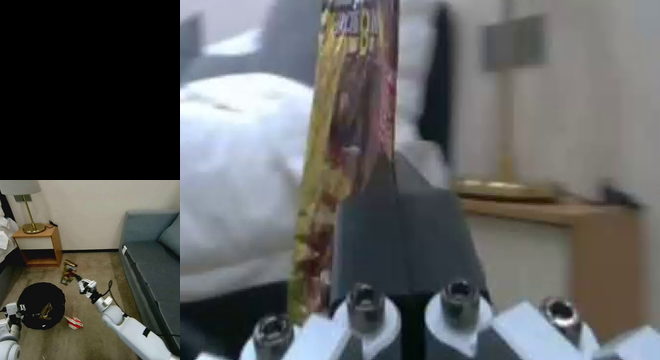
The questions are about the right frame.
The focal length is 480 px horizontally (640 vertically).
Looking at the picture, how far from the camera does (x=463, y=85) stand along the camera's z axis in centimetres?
132.0

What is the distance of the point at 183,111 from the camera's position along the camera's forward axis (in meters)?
0.747

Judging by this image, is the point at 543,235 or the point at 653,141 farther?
the point at 653,141

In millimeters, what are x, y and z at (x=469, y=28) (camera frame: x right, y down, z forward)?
(131, -307, 1298)

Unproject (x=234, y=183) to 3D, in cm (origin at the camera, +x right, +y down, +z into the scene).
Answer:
(-30.8, 0.4, 76.4)

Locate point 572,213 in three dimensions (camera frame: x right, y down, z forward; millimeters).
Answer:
(231, 37, 784)

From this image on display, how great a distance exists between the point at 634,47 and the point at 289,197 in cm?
74.1

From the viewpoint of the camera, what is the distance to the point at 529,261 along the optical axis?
2.696 ft

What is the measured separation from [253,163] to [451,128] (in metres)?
0.647

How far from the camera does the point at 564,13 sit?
1.140m

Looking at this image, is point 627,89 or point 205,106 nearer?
point 205,106

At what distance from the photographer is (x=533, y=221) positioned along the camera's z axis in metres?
0.815

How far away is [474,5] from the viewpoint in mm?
1289

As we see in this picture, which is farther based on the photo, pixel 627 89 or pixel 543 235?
pixel 627 89

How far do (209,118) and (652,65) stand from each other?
0.864m

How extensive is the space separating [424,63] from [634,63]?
483mm

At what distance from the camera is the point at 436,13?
128.8 cm

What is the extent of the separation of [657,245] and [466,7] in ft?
2.057

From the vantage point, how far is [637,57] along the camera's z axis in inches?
40.94

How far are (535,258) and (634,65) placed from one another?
0.439 m

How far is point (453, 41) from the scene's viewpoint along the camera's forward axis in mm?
1317
